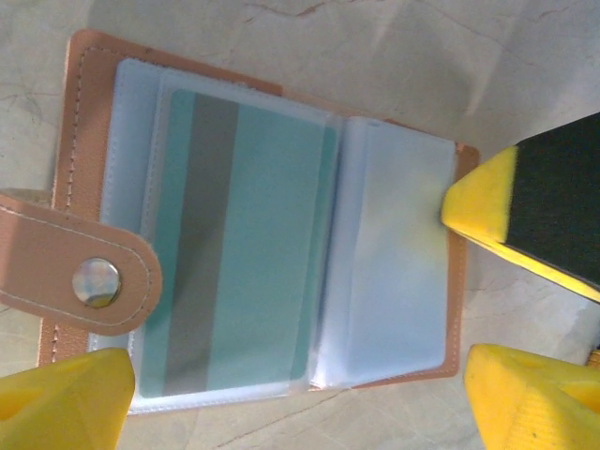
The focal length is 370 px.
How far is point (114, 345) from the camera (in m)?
0.097
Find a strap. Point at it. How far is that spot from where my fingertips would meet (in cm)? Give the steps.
Where the fingertips would meet: at (297, 365), depth: about 9.3 cm
Strap: at (47, 243), depth: about 7.0 cm
Ahead = object depth - fingertip depth = 7.0 - 9.3 = -2.3 cm
Right of the fingertips: about -4.8 cm
Down from the fingertips: about -3.2 cm
Total distance = sqrt(ahead^2 + right^2 + down^2) = sqrt((-2.3)^2 + (-4.8)^2 + (-3.2)^2) = 6.2 cm
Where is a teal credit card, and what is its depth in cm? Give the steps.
Location: (248, 172)
Opposite edges: (223, 388), (256, 107)
Span in the image = sqrt((256 - 223)^2 + (388 - 107)^2) = 283 px
Physical span: about 8.5 cm
Distance from the camera = focal length * physical span / span in the image = 370 * 8.5 / 283 = 11.1 cm
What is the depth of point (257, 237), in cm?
11.1
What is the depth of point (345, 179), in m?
0.124
